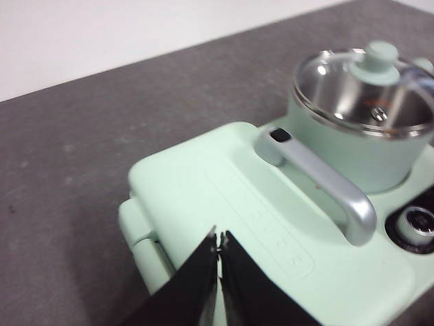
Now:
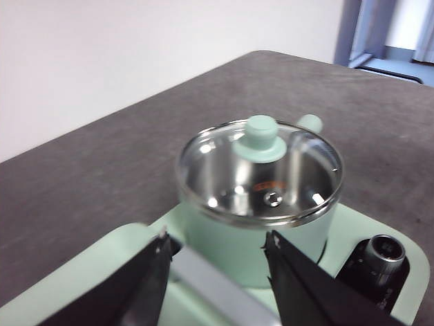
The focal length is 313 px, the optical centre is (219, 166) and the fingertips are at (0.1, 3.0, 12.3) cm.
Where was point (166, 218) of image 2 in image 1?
[269, 125]
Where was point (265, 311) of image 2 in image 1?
[356, 188]
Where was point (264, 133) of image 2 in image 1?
[385, 57]
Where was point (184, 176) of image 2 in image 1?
[299, 86]
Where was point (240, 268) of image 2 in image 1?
[339, 165]
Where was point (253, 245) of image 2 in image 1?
[352, 149]
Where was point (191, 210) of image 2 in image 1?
[299, 116]
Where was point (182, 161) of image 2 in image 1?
[299, 74]
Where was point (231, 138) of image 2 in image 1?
[346, 64]
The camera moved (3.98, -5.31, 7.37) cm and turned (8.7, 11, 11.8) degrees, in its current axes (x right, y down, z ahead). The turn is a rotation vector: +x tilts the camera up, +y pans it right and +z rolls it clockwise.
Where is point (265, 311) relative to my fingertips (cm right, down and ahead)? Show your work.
Same point in image 1: (356, 188)
Lens distortion: small
Corrected for the turn = (356, 188) rotated by (-8.7, -11, -11.8) degrees = (297, 212)
Shift in y = 212 - 311 = -99 px
Pixels from centre = 212 - 166 = 46 px
Depth = (focal length * move down - pixels from centre * move ahead) / shift = (313 * (-5.31) - 46 * 7.37) / (-99) = (-1662.03 - 339.02) / (-99) = -2001.05 / (-99) = 20.2 cm
Right of the camera = (x - centre x) * depth / focal length = (265 - 219) * 20.2 / 313 = 3.0 cm
Down from the camera = (y - centre y) * depth / focal length = (311 - 166) * 20.2 / 313 = 9.4 cm
Offset = (right, down, depth) - fingertips = (3.0, 9.4, 20.2) - (0.1, 3.0, 12.3) = (2.9, 6.4, 7.9) cm
Between the fingers? no
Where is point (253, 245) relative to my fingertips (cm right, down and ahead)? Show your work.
Same point in image 1: (352, 149)
Lens distortion: small
Corrected for the turn = (352, 149) rotated by (-8.7, -11, -11.8) degrees = (285, 177)
Shift in y = 177 - 245 = -68 px
Pixels from centre = 177 - 166 = 11 px
Depth = (focal length * move down - pixels from centre * move ahead) / shift = (313 * (-5.31) - 11 * 7.37) / (-68) = (-1662.03 - 81.07) / (-68) = -1743.1 / (-68) = 25.6 cm
Right of the camera = (x - centre x) * depth / focal length = (253 - 219) * 25.6 / 313 = 2.8 cm
Down from the camera = (y - centre y) * depth / focal length = (245 - 166) * 25.6 / 313 = 6.5 cm
Offset = (right, down, depth) - fingertips = (2.8, 6.5, 25.6) - (0.1, 3.0, 12.3) = (2.7, 3.5, 13.3) cm
Between the fingers? no
